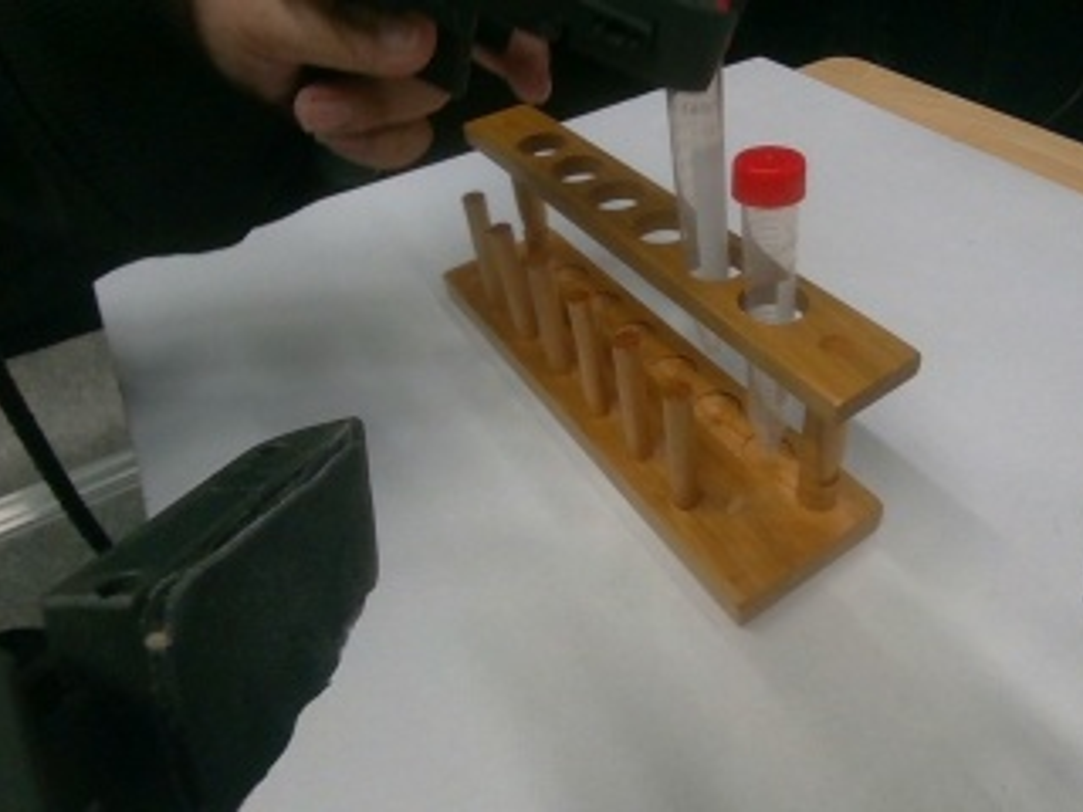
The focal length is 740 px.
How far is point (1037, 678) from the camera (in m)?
0.23
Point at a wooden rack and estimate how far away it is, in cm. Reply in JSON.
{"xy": [759, 512], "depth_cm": 26.4}
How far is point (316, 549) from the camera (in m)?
0.08
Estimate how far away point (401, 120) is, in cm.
23.4
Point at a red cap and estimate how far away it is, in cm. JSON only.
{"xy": [769, 167], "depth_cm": 20.3}
